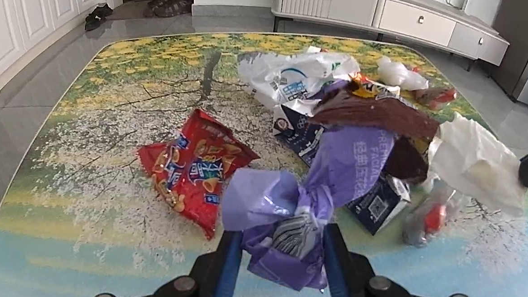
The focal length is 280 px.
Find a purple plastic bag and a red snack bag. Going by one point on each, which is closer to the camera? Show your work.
Purple plastic bag: at (286, 202), depth ≈ 11.6 cm
Red snack bag: at (192, 170), depth ≈ 18.4 cm
Comparison: 11.6 < 18.4
Closer to the camera: purple plastic bag
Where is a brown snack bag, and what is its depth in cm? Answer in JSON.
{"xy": [376, 116], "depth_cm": 13.7}
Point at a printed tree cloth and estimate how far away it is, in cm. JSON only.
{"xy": [61, 134], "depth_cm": 23.0}
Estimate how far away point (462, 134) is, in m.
0.142
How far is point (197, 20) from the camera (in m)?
1.724
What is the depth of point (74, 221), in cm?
16.8
